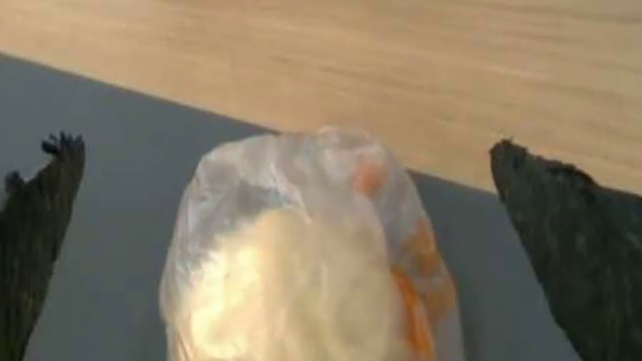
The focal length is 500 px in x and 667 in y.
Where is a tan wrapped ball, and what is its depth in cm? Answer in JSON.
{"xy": [312, 317], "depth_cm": 13.7}
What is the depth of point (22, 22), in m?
0.387
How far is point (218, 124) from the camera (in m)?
0.279
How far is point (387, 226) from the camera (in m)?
0.164
